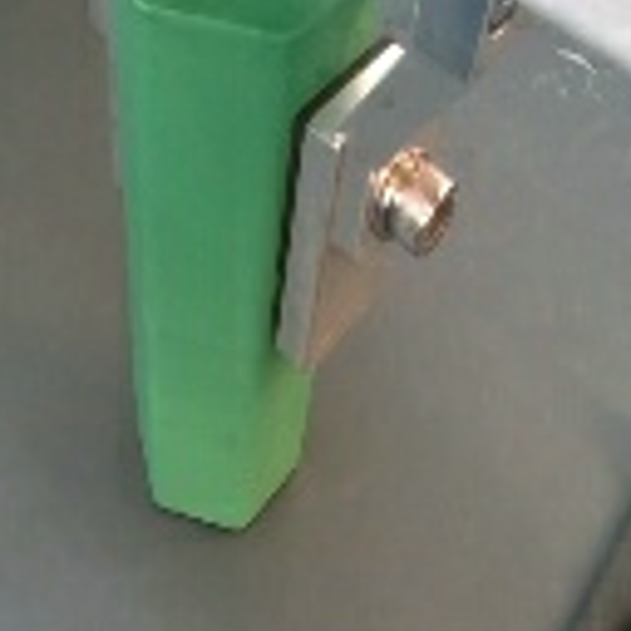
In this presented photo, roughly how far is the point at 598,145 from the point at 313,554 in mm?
147

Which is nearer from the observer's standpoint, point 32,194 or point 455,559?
point 455,559

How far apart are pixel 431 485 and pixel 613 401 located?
0.054 metres

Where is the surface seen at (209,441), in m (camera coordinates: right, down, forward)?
(-0.023, 0.020, 0.164)

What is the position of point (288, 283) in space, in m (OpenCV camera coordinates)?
(-0.005, -0.004, 0.140)

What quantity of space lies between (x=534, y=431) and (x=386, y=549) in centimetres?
4.8

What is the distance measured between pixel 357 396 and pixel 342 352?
0.037ft

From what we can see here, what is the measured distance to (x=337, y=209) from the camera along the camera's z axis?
12.6 cm

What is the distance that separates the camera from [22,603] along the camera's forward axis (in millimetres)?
161

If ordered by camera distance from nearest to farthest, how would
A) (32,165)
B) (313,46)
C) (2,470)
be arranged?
1. (313,46)
2. (2,470)
3. (32,165)

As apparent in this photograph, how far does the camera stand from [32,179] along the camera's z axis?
22.5cm

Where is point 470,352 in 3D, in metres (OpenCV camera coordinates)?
(0.040, 0.008, 0.215)

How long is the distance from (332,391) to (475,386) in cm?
3.7

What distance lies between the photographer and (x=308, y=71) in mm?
118

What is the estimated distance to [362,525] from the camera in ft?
0.605

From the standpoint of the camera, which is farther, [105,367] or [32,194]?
[32,194]

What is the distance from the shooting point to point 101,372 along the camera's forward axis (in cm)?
19.5

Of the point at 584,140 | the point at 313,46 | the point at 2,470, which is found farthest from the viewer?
the point at 584,140

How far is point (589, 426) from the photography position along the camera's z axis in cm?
20.8

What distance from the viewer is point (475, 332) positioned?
21.9 centimetres

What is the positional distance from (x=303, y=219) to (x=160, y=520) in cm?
7.5

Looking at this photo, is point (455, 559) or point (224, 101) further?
point (455, 559)

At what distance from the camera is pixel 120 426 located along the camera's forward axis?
188 mm
